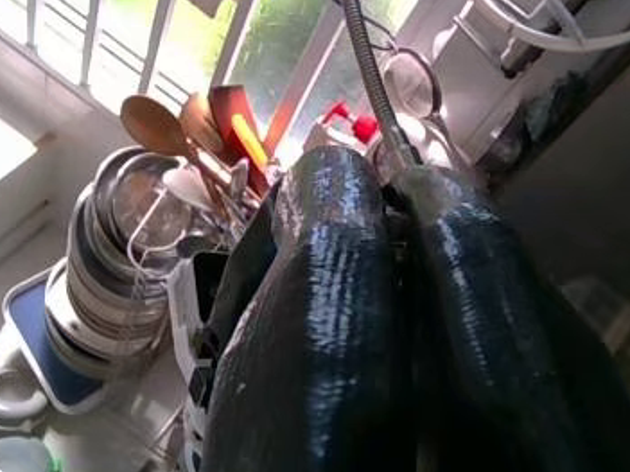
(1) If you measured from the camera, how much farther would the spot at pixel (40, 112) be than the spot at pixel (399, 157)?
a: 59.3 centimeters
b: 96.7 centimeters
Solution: a
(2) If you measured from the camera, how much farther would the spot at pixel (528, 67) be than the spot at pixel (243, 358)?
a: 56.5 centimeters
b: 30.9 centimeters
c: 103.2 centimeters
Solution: a
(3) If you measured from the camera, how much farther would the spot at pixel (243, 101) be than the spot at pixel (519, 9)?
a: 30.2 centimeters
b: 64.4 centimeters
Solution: a
